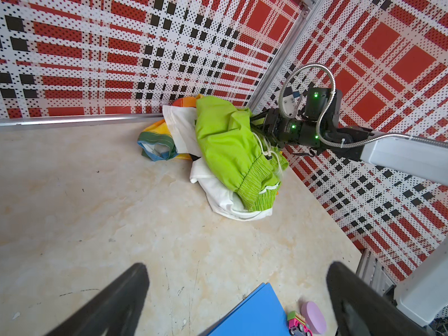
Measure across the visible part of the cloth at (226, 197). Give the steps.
True size: about 20.8 cm
Opposite edges: (190, 172), (256, 219)
Size in pixels = sqrt((256 - 190)^2 + (219 - 172)^2) = 81 px
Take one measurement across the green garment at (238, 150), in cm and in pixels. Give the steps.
True size: about 13.1 cm
Opposite edges: (209, 167), (257, 140)
Size in pixels = sqrt((257 - 209)^2 + (167 - 140)^2) = 55 px
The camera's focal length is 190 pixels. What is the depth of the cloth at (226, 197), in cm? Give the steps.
Distance = focal length * true size / size in pixels = 190 * 20.8 / 81 = 48.8 cm
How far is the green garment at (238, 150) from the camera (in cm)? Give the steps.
Distance = focal length * true size / size in pixels = 190 * 13.1 / 55 = 45.3 cm
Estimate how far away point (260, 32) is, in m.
0.636
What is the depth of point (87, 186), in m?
0.374
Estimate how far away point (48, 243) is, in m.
0.298
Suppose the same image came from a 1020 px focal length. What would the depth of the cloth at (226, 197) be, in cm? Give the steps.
Distance = focal length * true size / size in pixels = 1020 * 20.8 / 81 = 261.9 cm
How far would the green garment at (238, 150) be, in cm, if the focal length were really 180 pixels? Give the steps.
Distance = focal length * true size / size in pixels = 180 * 13.1 / 55 = 42.9 cm
